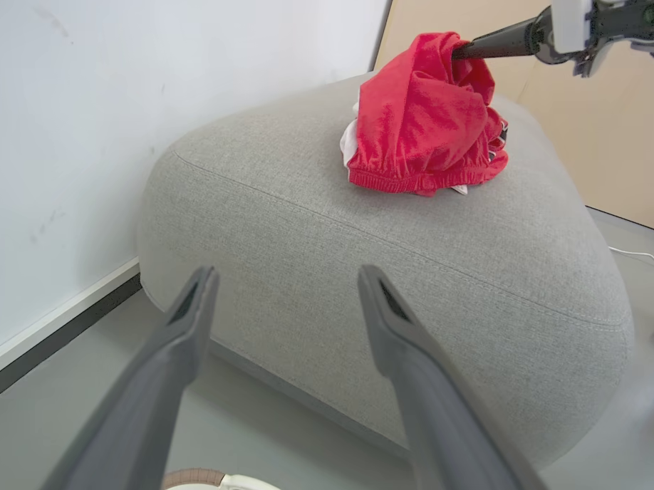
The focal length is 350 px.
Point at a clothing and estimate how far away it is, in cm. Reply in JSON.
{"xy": [424, 119], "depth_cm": 32.4}
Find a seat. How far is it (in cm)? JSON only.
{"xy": [322, 262], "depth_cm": 34.6}
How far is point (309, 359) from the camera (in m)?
0.395
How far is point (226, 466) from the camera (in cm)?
44.6
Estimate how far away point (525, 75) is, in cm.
121.8
